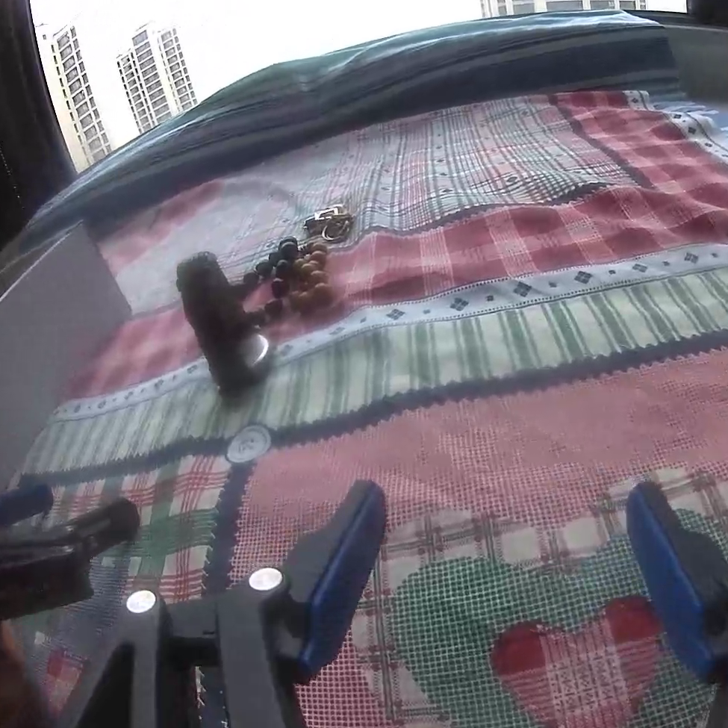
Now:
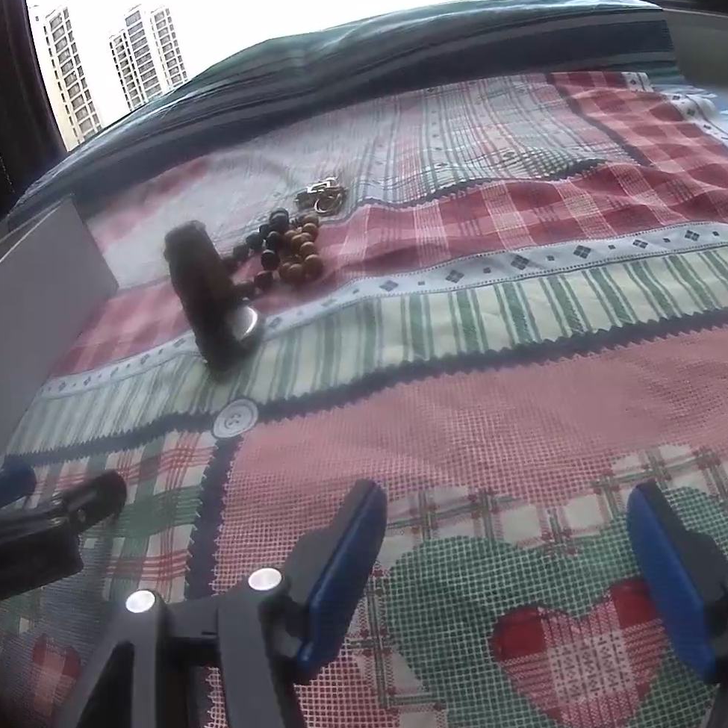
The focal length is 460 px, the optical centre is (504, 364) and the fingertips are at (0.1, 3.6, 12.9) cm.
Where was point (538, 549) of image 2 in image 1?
[537, 569]
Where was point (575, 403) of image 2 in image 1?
[575, 428]
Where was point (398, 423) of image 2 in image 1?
[405, 449]
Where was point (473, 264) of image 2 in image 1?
[476, 292]
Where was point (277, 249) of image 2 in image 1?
[286, 278]
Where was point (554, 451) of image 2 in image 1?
[554, 475]
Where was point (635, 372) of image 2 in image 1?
[633, 397]
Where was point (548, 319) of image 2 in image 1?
[549, 346]
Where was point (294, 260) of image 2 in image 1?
[303, 288]
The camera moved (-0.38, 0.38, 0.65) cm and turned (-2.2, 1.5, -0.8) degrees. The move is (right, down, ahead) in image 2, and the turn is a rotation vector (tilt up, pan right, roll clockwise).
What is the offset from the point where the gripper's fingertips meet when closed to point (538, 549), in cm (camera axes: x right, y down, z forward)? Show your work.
In image 1: (537, 569)
Lens distortion: large, but it mostly cancels out here
Corrected for the turn = (537, 569) rotated by (2.2, -1.5, 0.8) degrees = (522, 548)
Parallax in x = 522 − 538 = -16 px
Pixels from centre = 522 − 504 = 18 px
Depth = (focal length × move right − pixels from centre × move ahead) / parallax = (460 × (-0.38) − 18 × 0.65) / (-16) = (-174.8 − 11.7) / (-16) = -186.5 / (-16) = 11.7 cm
Right of the camera ≈ 0.9 cm
Down from the camera ≈ 5.0 cm
Offset = (right, down, depth) − fingertips = (0.9, 5.0, 11.7) − (0.1, 3.6, 12.9) = (0.8, 1.4, -1.2) cm
Is that point where the fingertips would close? yes
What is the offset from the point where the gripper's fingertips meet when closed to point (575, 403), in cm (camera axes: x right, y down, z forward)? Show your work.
In image 1: (575, 428)
Lens distortion: small
Corrected for the turn = (575, 428) rotated by (2.2, -1.5, 0.8) degrees = (562, 411)
Parallax in x = 562 − 575 = -13 px
Pixels from centre = 562 − 504 = 58 px
Depth = (focal length × move right − pixels from centre × move ahead) / parallax = (460 × (-0.38) − 58 × 0.65) / (-13) = (-174.8 − 37.7) / (-13) = -212.5 / (-13) = 16.3 cm
Right of the camera = (x − centre x) × depth / focal length = (575 − 504) × 16.3 / 460 = 2.5 cm
Down from the camera = (y − centre y) × depth / focal length = (403 − 364) × 16.3 / 460 = 1.4 cm
Offset = (right, down, depth) − fingertips = (2.5, 1.4, 16.3) − (0.1, 3.6, 12.9) = (2.4, -2.2, 3.4) cm
Is that point where the fingertips would close? no
